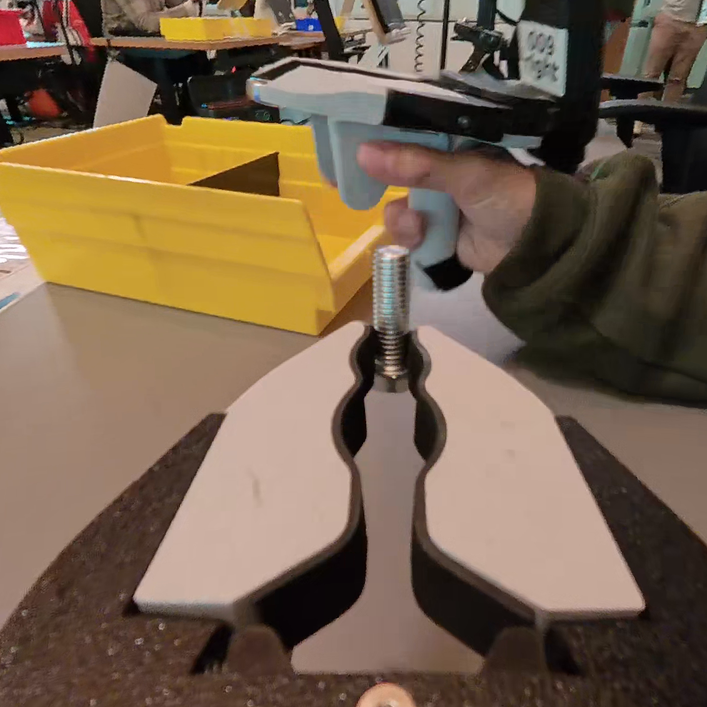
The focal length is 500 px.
The grey table located at (62, 396) vs the steel bolt located at (391, 292): how much deeper into the scene is the first? Answer in a sentence.
Answer: The distance from the camera to the grey table located at (62, 396) minus the distance to the steel bolt located at (391, 292) comes out to 20.1 centimeters.
Compared with pixel (70, 596), is pixel (409, 102) closer to the camera? Return a boolean.
Answer: False
How far into the scene is the yellow bin located at (179, 220), counting from the camera? Answer in a sentence.
Answer: Looking through the camera, the yellow bin located at (179, 220) is about 35.5 centimeters away.
How far away from the viewer does pixel (90, 226) sit? Answer in a sentence.
Answer: Seen from the camera, pixel (90, 226) lies at a depth of 39.3 centimeters.
Let me know the depth of pixel (390, 550). Tell me briefly.
Answer: Pixel (390, 550) has a depth from the camera of 22.1 centimeters.
Could you estimate how far pixel (484, 85) is from the camera? Answer in a sentence.
Answer: In this image, the depth of pixel (484, 85) is roughly 26.4 centimeters.
